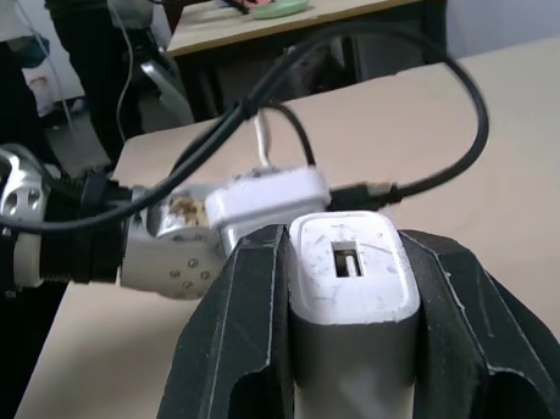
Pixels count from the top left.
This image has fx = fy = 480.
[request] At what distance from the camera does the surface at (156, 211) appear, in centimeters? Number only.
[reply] 27
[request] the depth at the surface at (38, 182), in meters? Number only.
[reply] 0.25
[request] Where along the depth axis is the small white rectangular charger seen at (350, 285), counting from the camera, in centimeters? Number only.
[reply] 8
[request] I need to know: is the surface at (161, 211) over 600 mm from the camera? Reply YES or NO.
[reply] NO.
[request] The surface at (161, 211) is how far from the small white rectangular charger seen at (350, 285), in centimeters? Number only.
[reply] 20
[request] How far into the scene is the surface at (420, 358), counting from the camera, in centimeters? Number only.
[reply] 8
